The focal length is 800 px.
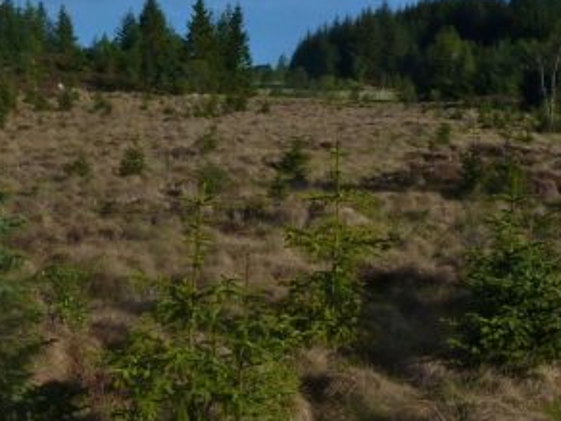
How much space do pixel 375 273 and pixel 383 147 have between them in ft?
57.5

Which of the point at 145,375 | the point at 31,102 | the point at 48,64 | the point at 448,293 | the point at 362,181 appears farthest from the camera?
the point at 48,64

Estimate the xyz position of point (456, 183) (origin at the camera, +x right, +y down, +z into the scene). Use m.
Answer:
(4.89, -0.73, 23.31)

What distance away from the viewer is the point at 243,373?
745 centimetres

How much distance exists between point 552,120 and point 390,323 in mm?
30321

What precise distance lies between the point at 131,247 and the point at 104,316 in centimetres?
386

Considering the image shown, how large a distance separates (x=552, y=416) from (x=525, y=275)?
6.07 ft

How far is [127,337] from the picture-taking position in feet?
34.7

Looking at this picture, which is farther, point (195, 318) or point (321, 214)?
point (321, 214)

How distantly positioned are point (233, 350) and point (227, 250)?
25.9 ft

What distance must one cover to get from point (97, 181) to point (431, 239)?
9.88 meters

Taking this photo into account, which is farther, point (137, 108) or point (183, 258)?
point (137, 108)

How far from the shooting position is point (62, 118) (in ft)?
129

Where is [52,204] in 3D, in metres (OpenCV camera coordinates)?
(-5.58, -0.14, 19.27)

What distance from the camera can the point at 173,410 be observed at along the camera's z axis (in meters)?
7.24

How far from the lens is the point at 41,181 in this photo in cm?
2244

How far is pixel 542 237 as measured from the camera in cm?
1567

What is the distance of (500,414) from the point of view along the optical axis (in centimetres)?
863

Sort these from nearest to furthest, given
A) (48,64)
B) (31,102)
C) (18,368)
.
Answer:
(18,368)
(31,102)
(48,64)

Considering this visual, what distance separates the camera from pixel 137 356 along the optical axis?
699 cm

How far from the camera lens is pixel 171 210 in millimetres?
18711

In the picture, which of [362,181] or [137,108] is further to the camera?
[137,108]

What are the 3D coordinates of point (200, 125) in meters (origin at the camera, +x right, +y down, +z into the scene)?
(-3.87, -4.02, 38.49)
